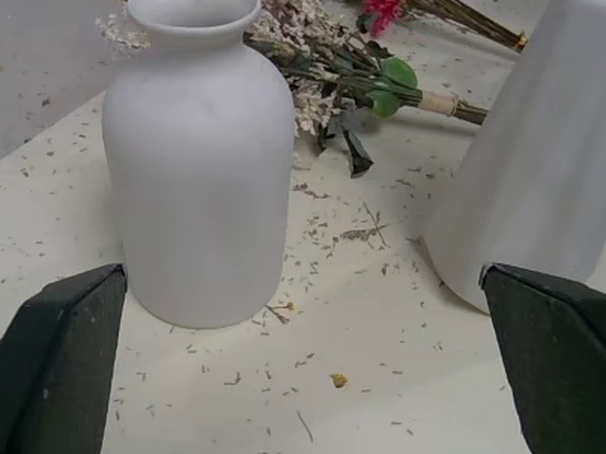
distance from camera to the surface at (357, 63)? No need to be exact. 0.37 m
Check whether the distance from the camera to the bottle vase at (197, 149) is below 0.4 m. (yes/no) Yes
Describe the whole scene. Two white vases stand on a pale surface scattered with small dry plant bits, with the one on the right leaning over. Bunches of dried flowers and leaves lie behind them. The dark fingers of a gripper reach in from the lower left and right edges.
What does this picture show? It shows white vases and bunches of dried flowers on a pale surface littered with plant debris, seen from between two dark gripper fingers.
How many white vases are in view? Two
